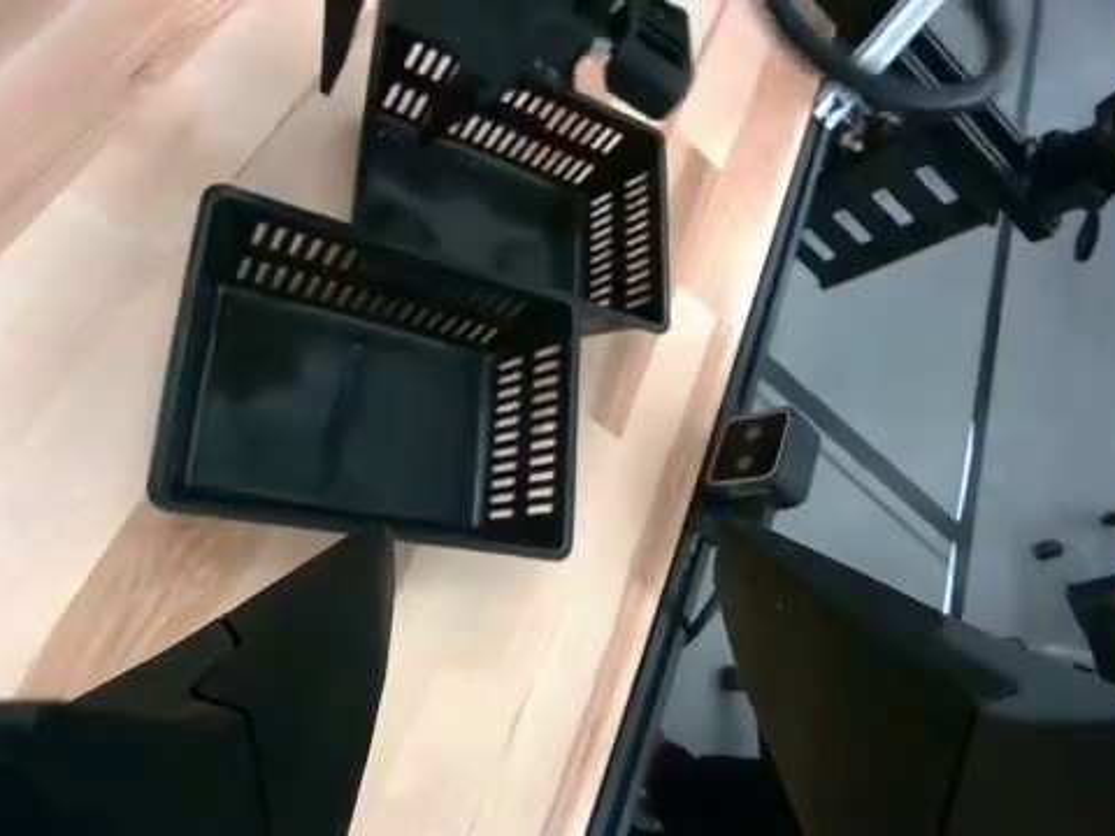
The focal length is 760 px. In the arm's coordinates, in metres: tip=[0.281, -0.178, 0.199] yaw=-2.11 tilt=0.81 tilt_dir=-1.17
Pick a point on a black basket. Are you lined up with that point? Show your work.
Black basket: pixel (528, 196)
Going straight down, the gripper lands at: (220, 607)
Gap right in the image ≈ 0.140 m
Gap up in the image ≈ 0.218 m
Image right, in the arm's axes = (cos(yaw), sin(yaw)) = (cos(-2.11), sin(-2.11)) = (-0.513, -0.858)
Image up, in the arm's axes = (-sin(yaw), cos(yaw)) = (0.858, -0.513)
Move = gap right · image right + gap up · image up = 0.140 · (-0.513, -0.858) + 0.218 · (0.858, -0.513) = (0.115, -0.232) m
Target = tip + move = (0.281, -0.178) + (0.115, -0.232) = (0.396, -0.410) m
Length of the move = √(0.115² + (-0.232)²) = 0.259 m
Lined up (within 0.02 m)? 0.259 ≥ 0.02, so no
